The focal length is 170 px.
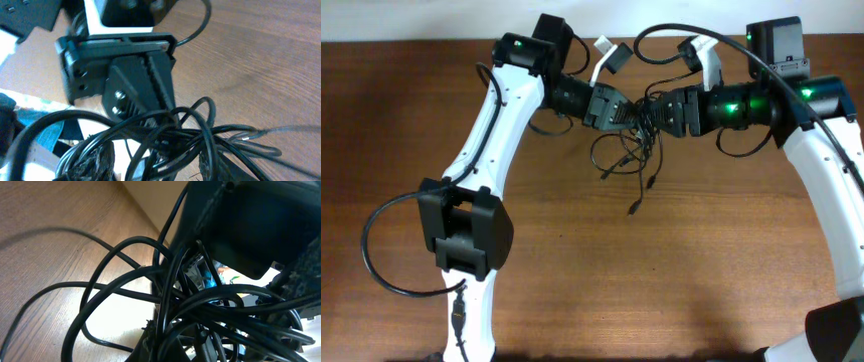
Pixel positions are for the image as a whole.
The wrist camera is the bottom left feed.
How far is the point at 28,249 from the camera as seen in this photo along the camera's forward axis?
315 millimetres

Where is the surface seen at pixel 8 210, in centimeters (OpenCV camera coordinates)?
(-27.8, -11.1, 31.1)

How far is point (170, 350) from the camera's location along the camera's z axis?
0.064 m

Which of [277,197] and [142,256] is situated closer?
[277,197]

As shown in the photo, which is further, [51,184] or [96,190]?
[96,190]

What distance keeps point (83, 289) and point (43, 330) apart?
0.378 ft

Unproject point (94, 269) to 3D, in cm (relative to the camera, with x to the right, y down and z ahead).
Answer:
(-16.8, -0.6, 43.1)

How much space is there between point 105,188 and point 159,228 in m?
0.345

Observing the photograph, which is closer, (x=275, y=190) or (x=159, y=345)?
(x=159, y=345)

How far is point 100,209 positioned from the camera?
54.5 centimetres

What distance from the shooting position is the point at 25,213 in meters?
0.336

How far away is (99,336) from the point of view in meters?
0.374

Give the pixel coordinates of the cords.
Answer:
[151,296]

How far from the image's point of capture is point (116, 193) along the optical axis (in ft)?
2.196

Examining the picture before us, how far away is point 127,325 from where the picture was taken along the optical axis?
1.504 ft

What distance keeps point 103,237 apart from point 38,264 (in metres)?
0.215

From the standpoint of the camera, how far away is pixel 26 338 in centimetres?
26.5

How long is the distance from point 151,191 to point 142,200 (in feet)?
0.210
